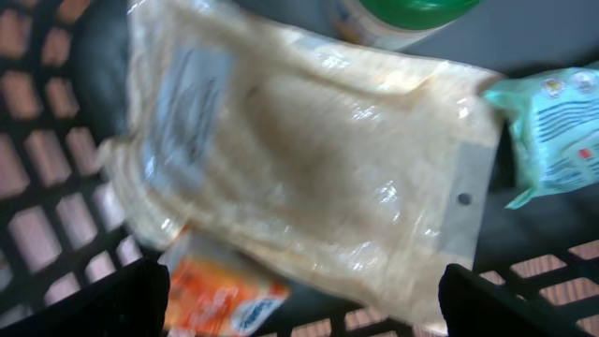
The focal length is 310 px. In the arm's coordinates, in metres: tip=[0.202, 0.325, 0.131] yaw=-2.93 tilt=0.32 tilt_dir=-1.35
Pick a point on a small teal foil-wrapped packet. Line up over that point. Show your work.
Small teal foil-wrapped packet: pixel (547, 102)
Going straight down, the gripper lands at: (299, 211)
Offset right in the picture ≈ 0.130 m
Offset up in the picture ≈ 0.061 m
Picture right, in the arm's axes = (cos(yaw), sin(yaw)) = (cos(-2.93), sin(-2.93)) = (-0.978, -0.210)
Picture up, in the arm's axes = (-sin(yaw), cos(yaw)) = (0.210, -0.978)
Move = offset right × picture right + offset up × picture up = 0.130 × (-0.978, -0.210) + 0.061 × (0.210, -0.978) = (-0.114, -0.087) m
New position = tip + move = (0.202, 0.325) + (-0.114, -0.087) = (0.088, 0.238) m
Length of the move = √((-0.114)² + (-0.087)²) = 0.143 m
Already lined up (within 0.02 m)? 0.143 ≥ 0.02, so no
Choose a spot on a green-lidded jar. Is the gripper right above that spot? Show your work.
Green-lidded jar: pixel (379, 23)
Going straight down, the gripper lands at: (299, 211)
Offset right in the picture ≈ 0.034 m
Offset up in the picture ≈ 0.091 m
Picture right, in the arm's axes = (cos(yaw), sin(yaw)) = (cos(-2.93), sin(-2.93)) = (-0.978, -0.210)
Picture up, in the arm's axes = (-sin(yaw), cos(yaw)) = (0.210, -0.978)
Move = offset right × picture right + offset up × picture up = 0.034 × (-0.978, -0.210) + 0.091 × (0.210, -0.978) = (-0.014, -0.096) m
New position = tip + move = (0.202, 0.325) + (-0.014, -0.096) = (0.188, 0.229) m
Length of the move = √((-0.014)² + (-0.096)²) = 0.097 m
Lined up (within 0.02 m)? 0.097 ≥ 0.02, so no
